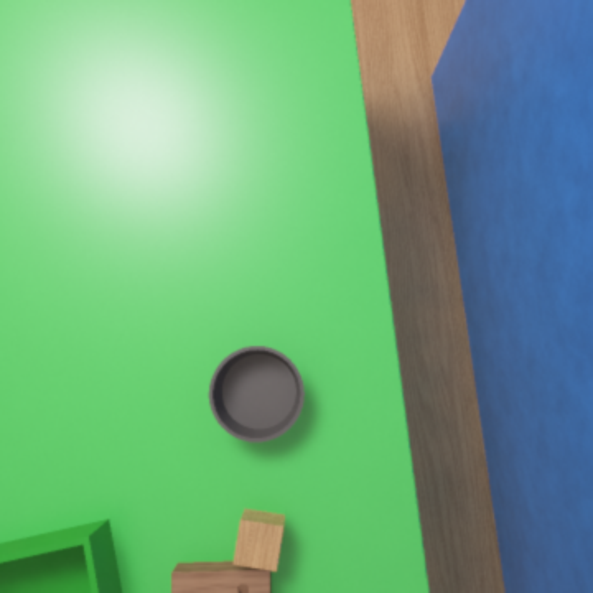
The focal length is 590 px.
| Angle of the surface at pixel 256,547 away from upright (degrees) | 90 |
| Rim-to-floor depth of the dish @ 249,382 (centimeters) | 4.1 |
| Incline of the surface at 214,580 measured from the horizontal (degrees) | 2 |
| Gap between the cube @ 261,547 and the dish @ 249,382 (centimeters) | 9.2 |
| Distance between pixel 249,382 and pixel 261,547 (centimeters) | 20.1 |
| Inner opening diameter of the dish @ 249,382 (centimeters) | 10.9 |
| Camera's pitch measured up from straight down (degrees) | 5 |
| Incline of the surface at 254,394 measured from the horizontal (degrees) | 0 |
